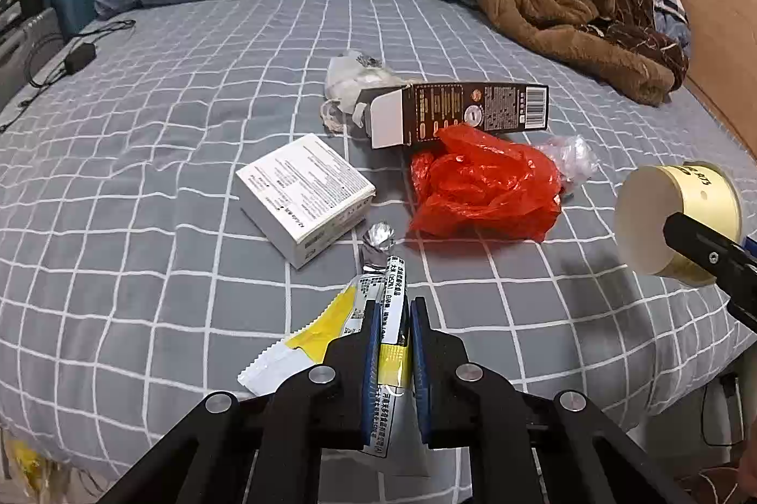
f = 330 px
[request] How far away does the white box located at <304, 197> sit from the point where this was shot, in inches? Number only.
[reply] 8.0
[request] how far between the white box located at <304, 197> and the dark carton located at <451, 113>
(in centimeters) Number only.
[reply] 12.0
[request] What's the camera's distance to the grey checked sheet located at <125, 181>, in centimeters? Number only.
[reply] 22.7
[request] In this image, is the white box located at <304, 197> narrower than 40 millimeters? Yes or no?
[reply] no
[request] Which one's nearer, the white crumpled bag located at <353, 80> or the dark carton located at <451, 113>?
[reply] dark carton
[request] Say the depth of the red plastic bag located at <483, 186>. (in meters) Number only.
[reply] 0.199
